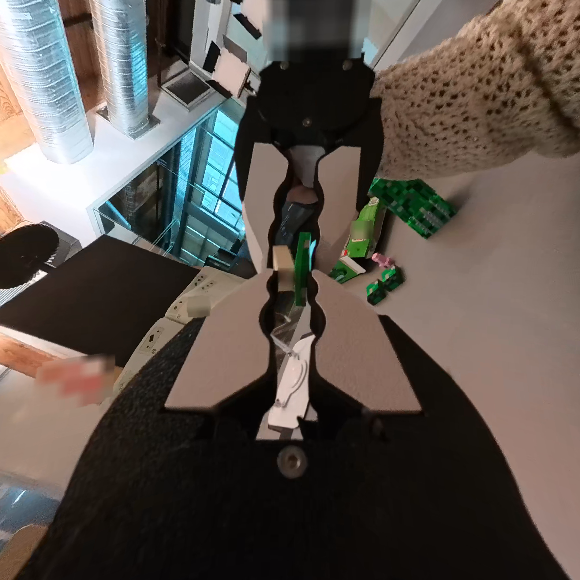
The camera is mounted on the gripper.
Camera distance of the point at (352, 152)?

~15.6cm.

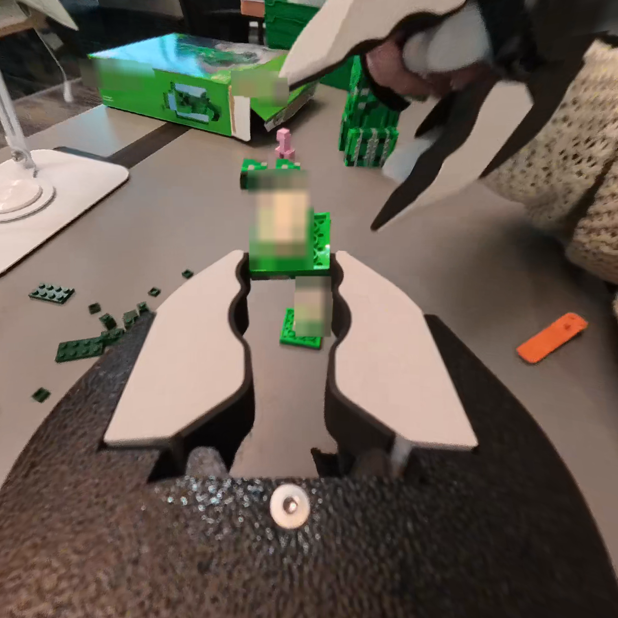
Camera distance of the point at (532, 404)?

~26.1cm.

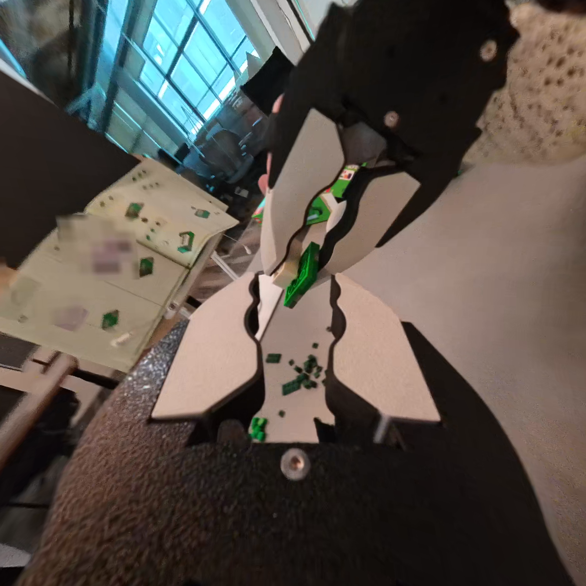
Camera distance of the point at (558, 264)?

~24.6cm.

